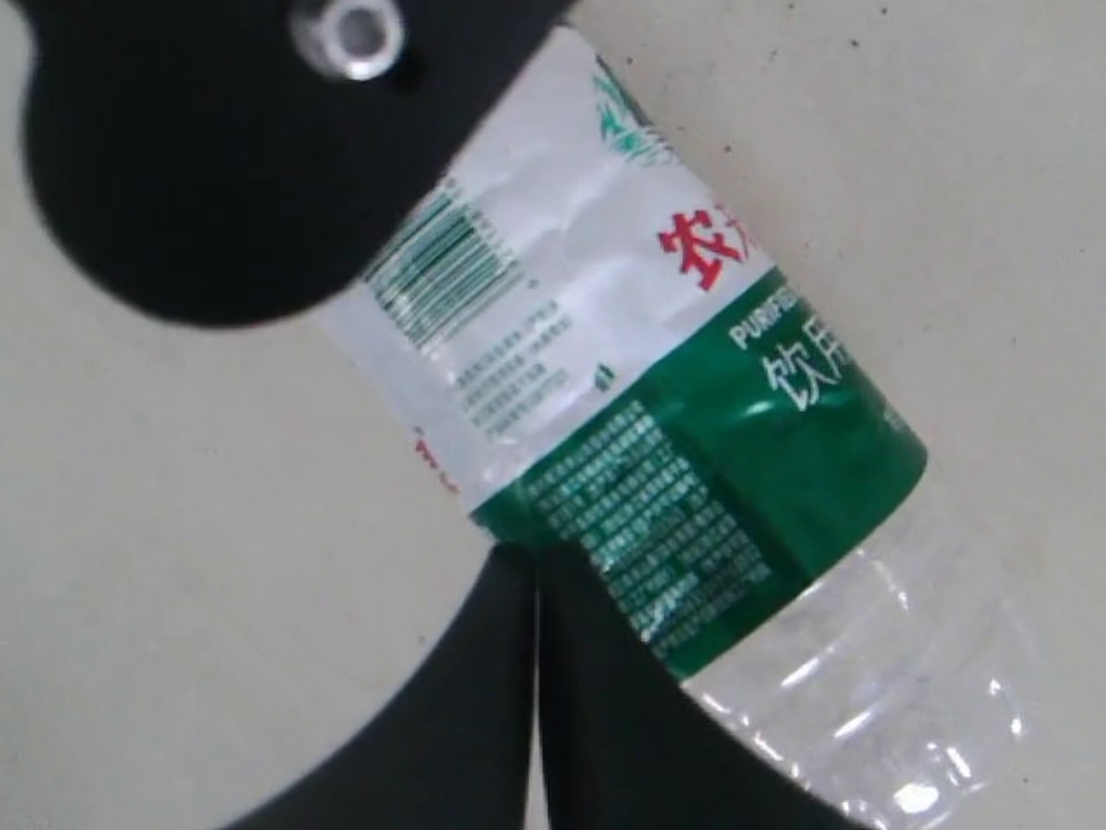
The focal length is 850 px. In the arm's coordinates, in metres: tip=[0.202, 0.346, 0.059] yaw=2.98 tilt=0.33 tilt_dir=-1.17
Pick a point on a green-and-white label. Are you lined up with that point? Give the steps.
Green-and-white label: pixel (640, 398)
Spot straight below the gripper: (598, 506)
Gap right in the image ≈ 0.011 m
Gap up in the image ≈ 0.029 m
Image right, in the arm's axes = (cos(yaw), sin(yaw)) = (cos(2.98), sin(2.98)) = (-0.987, 0.161)
Image up, in the arm's axes = (-sin(yaw), cos(yaw)) = (-0.161, -0.987)
Move = gap right × image right + gap up × image up = 0.011 × (-0.987, 0.161) + 0.029 × (-0.161, -0.987) = (-0.016, -0.027) m
Goal = tip + move = (0.202, 0.346) + (-0.016, -0.027) = (0.186, 0.319) m
Distance to move = √((-0.016)² + (-0.027)²) = 0.031 m
Lined up (within 0.02 m)? 0.031 ≥ 0.02, so no
